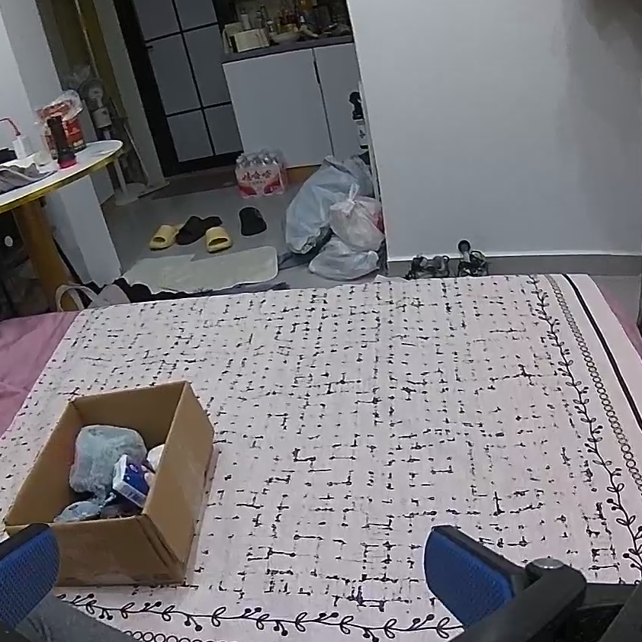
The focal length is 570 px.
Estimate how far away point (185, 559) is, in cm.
50.2
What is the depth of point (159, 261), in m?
2.401
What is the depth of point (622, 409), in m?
0.539
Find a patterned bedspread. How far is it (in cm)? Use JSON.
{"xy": [377, 413], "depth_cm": 65.0}
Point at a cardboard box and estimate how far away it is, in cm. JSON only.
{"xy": [149, 547], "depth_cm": 46.6}
